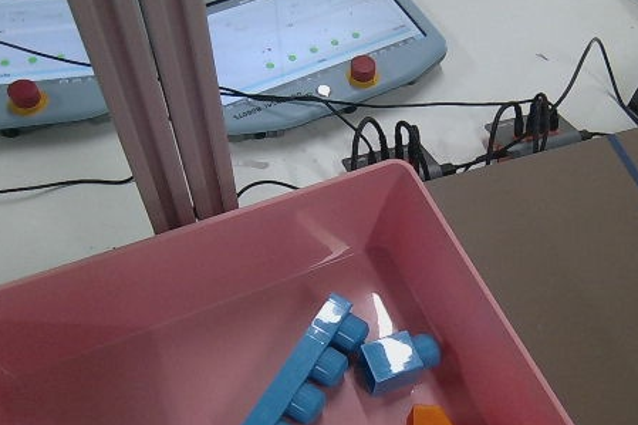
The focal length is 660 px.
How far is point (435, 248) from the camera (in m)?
0.476
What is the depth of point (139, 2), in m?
0.327
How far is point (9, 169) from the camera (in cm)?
68.3
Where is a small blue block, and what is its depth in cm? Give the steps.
Location: (394, 360)
Endpoints: (391, 336), (408, 386)
Size in the image = √((408 − 391)² + (386 − 336)²) = 53 px
Real size ≈ 4.0 cm
Distance from the camera = focal length × real size ÷ size in the image = 660 × 4.0 ÷ 53 = 49.8 cm
